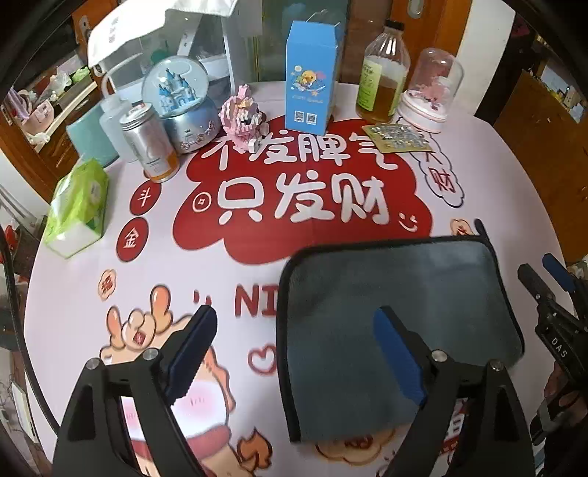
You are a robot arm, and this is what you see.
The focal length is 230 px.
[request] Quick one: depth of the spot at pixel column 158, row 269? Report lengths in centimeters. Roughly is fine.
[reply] approx. 22cm
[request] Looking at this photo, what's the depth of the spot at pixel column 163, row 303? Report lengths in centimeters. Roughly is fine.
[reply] approx. 21cm
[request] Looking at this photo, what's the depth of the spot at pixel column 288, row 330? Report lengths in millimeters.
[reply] approx. 182mm
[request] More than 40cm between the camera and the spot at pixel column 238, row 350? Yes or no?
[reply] no
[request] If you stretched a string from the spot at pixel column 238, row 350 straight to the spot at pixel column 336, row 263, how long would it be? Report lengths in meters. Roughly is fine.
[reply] approx. 0.12m
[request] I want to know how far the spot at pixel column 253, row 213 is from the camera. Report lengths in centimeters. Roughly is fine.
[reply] approx. 25cm
